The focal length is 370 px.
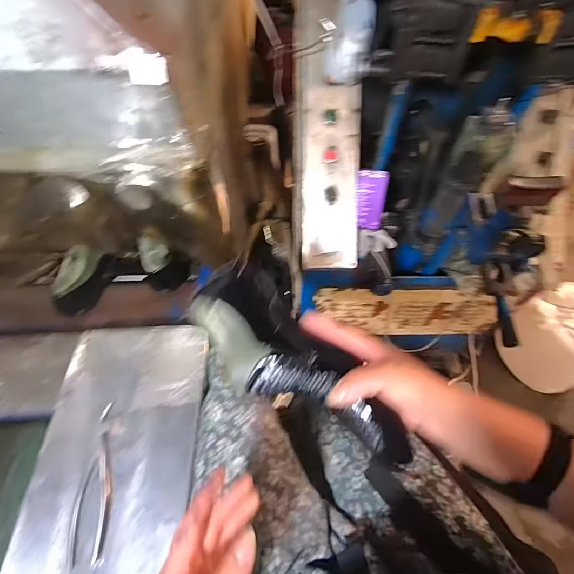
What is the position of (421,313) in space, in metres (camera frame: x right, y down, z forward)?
(0.408, 0.072, 1.091)

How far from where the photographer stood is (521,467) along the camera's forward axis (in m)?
0.345

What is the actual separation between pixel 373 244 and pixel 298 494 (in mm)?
602

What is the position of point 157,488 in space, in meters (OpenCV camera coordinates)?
(-0.178, 0.276, 0.557)

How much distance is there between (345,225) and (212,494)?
0.639 meters

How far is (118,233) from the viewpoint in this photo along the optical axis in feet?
2.396

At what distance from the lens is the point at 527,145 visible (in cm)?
81.8

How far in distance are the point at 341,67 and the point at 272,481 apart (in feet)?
2.502

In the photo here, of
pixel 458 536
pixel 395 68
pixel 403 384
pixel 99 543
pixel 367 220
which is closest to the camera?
pixel 403 384

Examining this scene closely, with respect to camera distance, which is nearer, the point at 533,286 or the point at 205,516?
the point at 205,516

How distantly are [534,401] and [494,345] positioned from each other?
23.6cm

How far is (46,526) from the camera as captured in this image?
53.8 cm

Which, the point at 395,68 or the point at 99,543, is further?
the point at 395,68

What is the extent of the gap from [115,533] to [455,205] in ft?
2.621

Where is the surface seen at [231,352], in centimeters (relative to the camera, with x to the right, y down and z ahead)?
(-5.6, 6.4, 39.1)

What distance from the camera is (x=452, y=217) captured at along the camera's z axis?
2.534 feet

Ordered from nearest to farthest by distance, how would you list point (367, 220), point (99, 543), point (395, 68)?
point (99, 543) → point (395, 68) → point (367, 220)

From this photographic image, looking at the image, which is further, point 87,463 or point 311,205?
point 311,205

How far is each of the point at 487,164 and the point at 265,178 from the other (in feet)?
2.705

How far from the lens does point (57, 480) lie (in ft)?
1.847

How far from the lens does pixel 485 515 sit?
50.7cm

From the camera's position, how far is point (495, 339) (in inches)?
55.29

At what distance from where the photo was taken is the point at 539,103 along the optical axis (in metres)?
0.753
